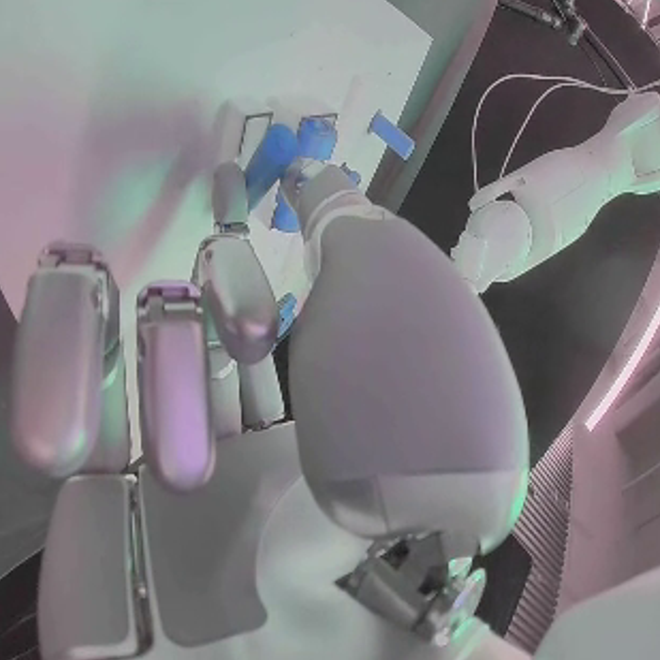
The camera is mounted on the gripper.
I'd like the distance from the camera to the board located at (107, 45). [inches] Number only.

2.0

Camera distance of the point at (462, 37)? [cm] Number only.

34.9

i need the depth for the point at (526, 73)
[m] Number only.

0.496

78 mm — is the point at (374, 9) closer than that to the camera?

Nope.

